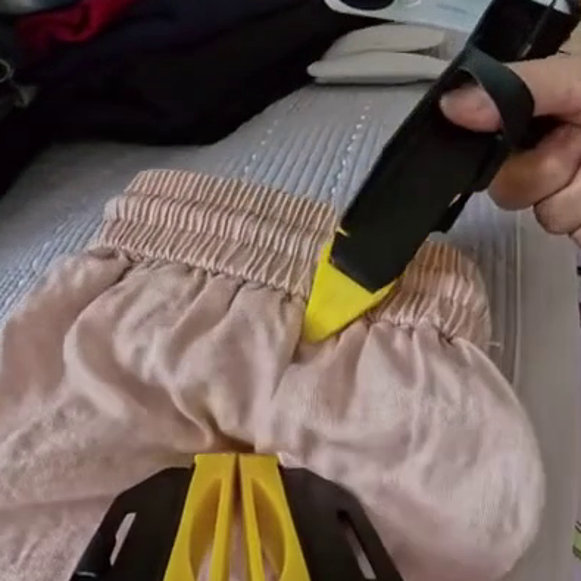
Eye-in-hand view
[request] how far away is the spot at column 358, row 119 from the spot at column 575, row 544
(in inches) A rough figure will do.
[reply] Approx. 16 inches
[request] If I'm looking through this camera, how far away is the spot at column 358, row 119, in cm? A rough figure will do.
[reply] Approx. 42 centimeters
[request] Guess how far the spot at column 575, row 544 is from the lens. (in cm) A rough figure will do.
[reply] Approx. 16 centimeters
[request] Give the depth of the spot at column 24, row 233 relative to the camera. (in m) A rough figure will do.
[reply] Approx. 0.38 meters
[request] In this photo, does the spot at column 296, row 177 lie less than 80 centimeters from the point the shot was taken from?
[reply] Yes
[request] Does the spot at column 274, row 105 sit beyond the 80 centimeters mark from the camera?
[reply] No
